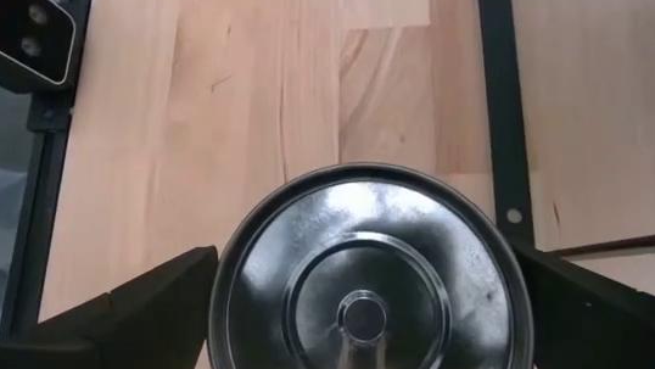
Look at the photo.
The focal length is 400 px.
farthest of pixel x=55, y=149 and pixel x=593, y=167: pixel x=55, y=149
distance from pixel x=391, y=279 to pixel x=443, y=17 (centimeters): 16
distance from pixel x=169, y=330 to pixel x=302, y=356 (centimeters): 3
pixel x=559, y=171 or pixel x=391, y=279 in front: pixel x=391, y=279
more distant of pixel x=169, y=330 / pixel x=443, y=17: pixel x=443, y=17
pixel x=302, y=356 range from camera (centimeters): 9
